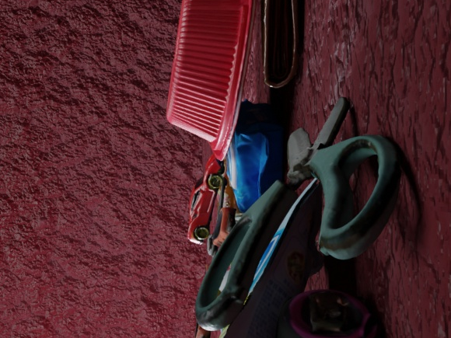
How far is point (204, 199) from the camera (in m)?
0.77
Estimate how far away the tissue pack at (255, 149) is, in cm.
76.0
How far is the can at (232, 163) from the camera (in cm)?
89.1
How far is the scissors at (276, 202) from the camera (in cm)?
40.8
